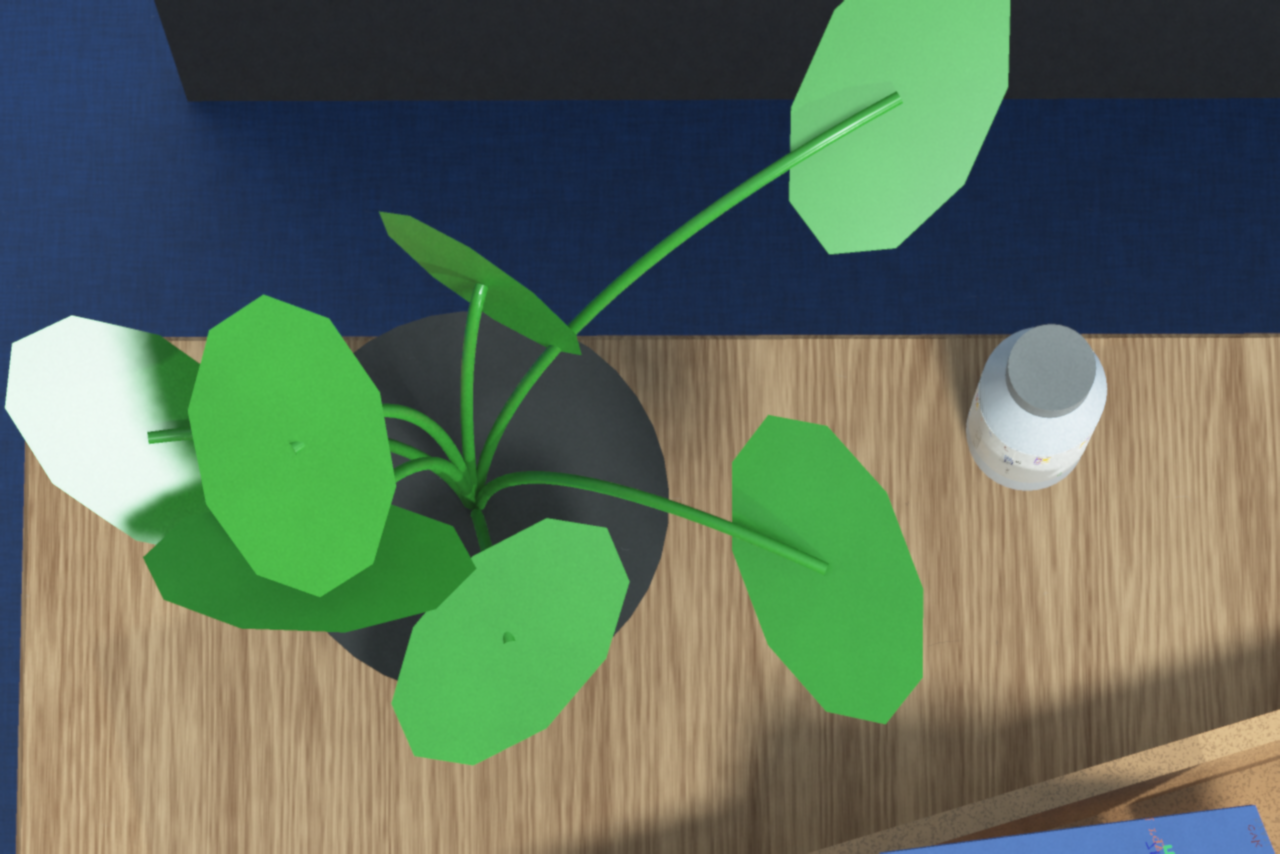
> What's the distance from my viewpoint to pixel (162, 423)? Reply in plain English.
4.7 feet.
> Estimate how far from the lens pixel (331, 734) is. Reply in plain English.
I'd say 5.6 feet.
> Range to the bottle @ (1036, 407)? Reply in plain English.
About 5.3 feet from the camera.
